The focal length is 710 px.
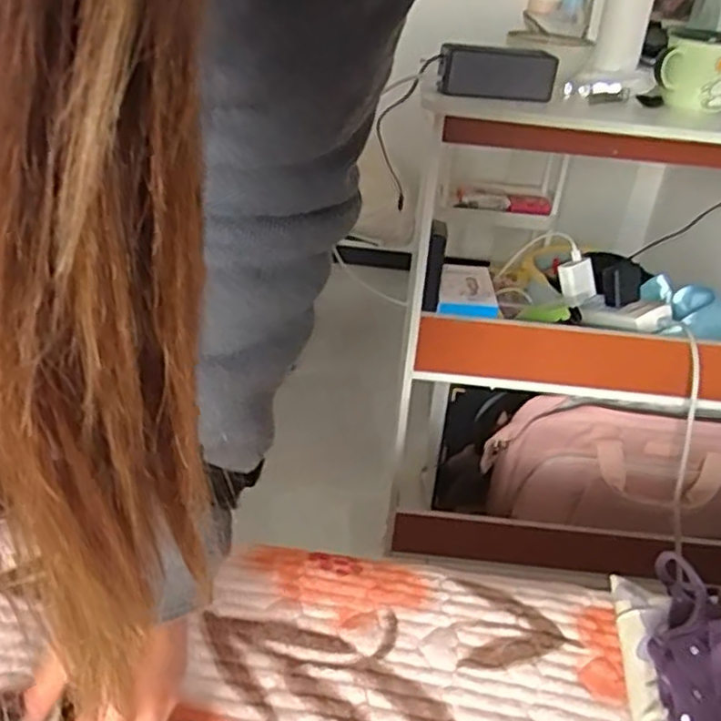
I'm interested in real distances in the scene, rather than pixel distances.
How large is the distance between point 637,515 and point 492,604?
0.501 meters

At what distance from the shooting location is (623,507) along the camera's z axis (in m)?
1.030

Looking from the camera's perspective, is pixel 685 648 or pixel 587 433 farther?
pixel 587 433

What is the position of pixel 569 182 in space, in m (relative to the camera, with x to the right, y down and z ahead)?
(0.524, -0.446, 1.785)

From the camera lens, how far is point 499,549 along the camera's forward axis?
1.109 metres

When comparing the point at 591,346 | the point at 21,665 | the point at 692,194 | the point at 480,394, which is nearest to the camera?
the point at 21,665

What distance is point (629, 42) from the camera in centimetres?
98.6

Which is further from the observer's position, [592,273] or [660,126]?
[592,273]

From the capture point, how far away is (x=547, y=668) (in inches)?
22.28

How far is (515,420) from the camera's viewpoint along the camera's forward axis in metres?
1.091

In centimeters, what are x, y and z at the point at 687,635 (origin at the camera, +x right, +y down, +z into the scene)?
(25.4, 21.4, 55.4)

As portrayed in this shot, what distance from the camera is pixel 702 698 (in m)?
0.495

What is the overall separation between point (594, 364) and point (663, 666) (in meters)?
0.531

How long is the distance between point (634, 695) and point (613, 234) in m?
1.432

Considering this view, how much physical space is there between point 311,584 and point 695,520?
80.2 centimetres

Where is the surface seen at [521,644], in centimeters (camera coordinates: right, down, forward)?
(13.1, 23.2, 58.0)

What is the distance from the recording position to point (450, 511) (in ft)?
3.785

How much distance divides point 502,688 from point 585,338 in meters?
0.565

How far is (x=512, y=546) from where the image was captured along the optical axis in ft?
3.639

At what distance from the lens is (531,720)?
53.1 cm

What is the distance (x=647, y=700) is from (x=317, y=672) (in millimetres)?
249

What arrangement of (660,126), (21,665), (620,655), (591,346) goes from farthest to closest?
(591,346) → (660,126) → (620,655) → (21,665)

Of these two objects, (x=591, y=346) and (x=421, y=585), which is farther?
(x=591, y=346)
